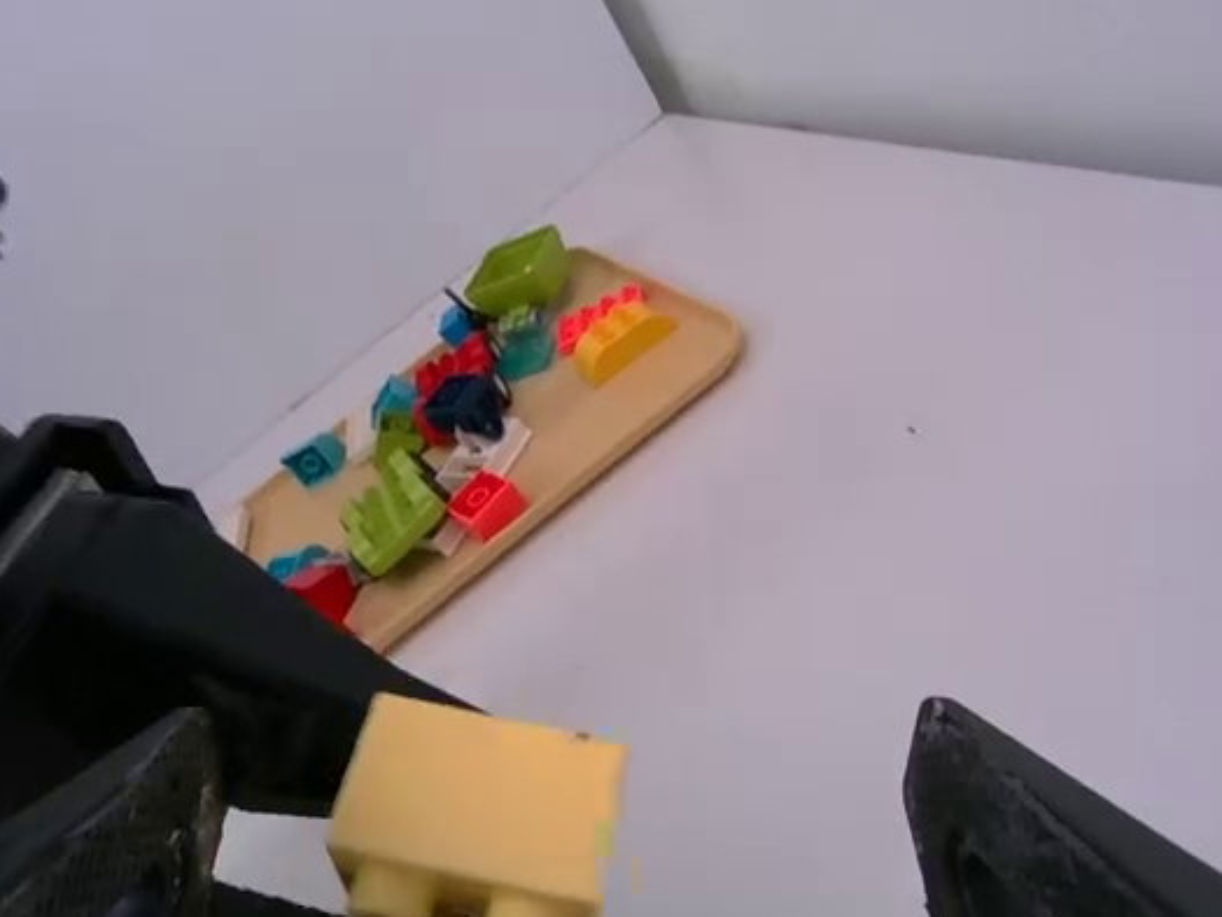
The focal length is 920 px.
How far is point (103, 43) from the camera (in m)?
0.65
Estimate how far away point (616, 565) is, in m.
0.43
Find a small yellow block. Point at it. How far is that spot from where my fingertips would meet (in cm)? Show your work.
Where the fingertips would meet: pixel (566, 754), depth ≈ 9.5 cm
Small yellow block: pixel (633, 327), depth ≈ 55.2 cm
Forward = object depth - fingertip depth = 55.2 - 9.5 = 45.7 cm
Right of the fingertips ≈ 4.3 cm
Down from the fingertips ≈ -9.0 cm
Distance = sqrt(forward^2 + right^2 + down^2) = sqrt(45.7^2 + 4.3^2 + (-9.0)^2) = 46.8 cm
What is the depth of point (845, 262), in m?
0.52
